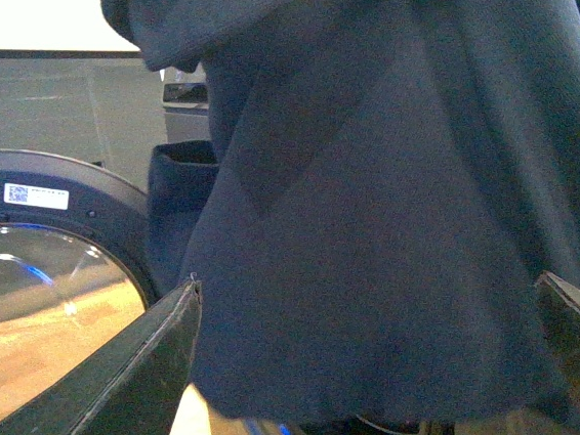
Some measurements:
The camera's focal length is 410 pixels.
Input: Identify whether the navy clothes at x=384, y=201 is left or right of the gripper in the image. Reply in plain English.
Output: Measured against the claw, the navy clothes at x=384, y=201 lies right.
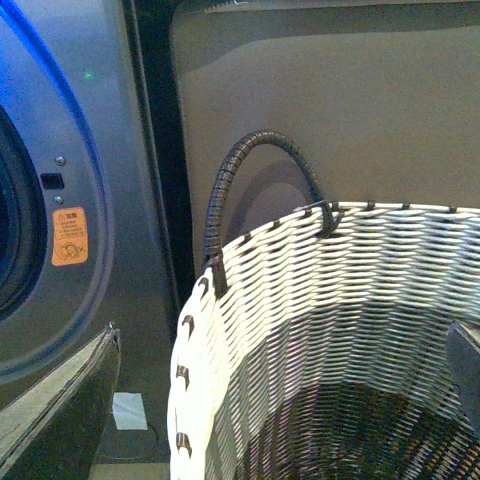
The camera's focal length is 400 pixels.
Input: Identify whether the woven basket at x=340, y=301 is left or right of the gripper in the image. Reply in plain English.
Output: Measured against the claw, the woven basket at x=340, y=301 lies right.
